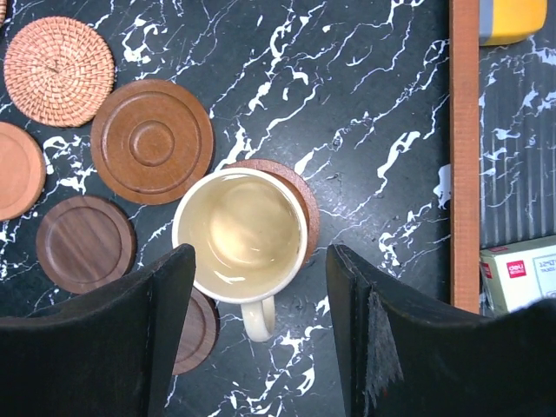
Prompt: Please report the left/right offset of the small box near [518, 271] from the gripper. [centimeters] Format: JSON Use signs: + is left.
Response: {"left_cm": -19.3}

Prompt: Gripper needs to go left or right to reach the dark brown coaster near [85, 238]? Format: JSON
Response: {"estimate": "left"}

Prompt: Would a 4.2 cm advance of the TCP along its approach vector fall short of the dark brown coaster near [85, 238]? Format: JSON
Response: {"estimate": true}

